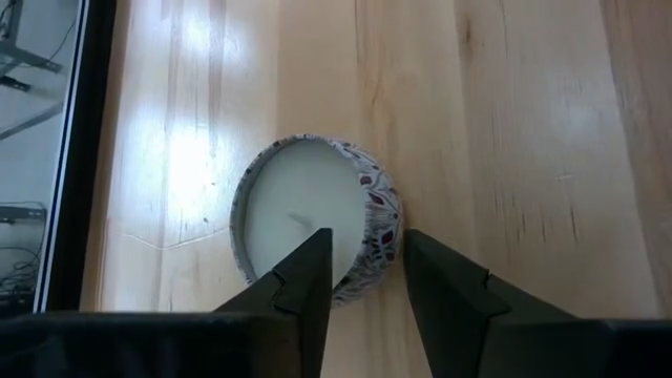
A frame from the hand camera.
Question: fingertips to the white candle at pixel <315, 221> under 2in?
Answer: Yes.

